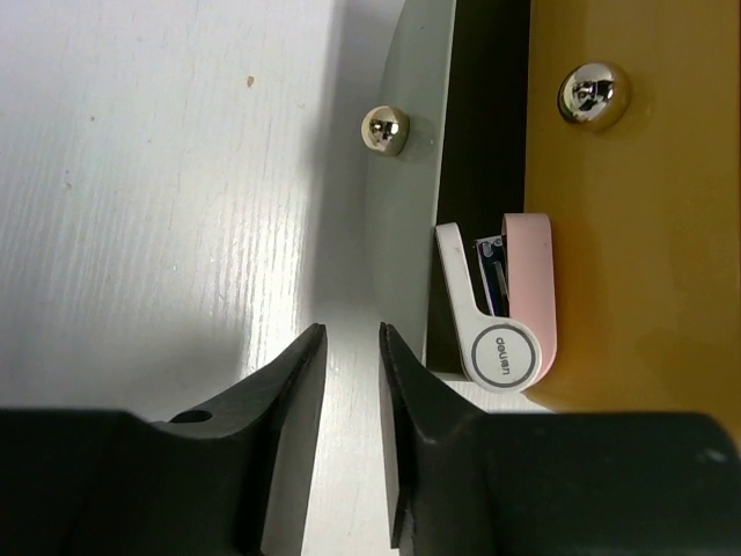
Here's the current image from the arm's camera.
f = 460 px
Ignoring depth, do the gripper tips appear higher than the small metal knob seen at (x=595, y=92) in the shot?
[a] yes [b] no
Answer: b
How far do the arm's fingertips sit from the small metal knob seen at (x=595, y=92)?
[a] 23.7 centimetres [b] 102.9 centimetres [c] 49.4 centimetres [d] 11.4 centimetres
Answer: d
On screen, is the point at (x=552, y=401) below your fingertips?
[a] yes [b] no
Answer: a
